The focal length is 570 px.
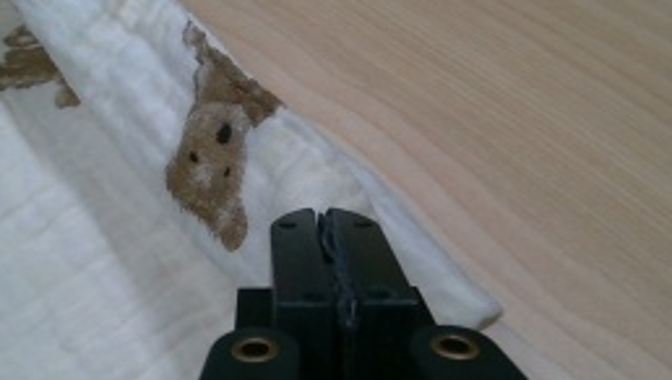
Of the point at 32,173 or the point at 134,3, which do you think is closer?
the point at 134,3

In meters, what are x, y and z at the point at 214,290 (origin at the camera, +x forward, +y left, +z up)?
(0.189, 0.042, -0.034)

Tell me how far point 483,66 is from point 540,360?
131 millimetres

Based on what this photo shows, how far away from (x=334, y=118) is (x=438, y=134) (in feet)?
0.14

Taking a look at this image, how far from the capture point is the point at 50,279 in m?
0.19

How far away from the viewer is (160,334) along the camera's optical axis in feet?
0.59

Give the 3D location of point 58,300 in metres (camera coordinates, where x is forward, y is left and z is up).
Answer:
(0.185, 0.096, -0.038)

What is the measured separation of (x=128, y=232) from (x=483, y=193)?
0.13 metres

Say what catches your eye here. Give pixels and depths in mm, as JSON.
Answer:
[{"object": "cloth", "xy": [19, 256], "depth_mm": 195}]

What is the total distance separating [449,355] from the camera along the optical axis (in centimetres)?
6.9

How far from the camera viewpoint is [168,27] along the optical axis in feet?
0.58

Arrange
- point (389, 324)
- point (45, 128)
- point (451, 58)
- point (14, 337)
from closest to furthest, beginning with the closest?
point (389, 324)
point (14, 337)
point (45, 128)
point (451, 58)

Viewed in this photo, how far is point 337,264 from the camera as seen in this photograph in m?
0.09

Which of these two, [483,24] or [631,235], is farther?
[483,24]

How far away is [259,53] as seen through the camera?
26.0 centimetres

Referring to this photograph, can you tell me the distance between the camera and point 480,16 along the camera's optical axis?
0.28m

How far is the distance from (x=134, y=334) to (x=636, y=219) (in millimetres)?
178

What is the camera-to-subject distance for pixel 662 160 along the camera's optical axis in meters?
0.23
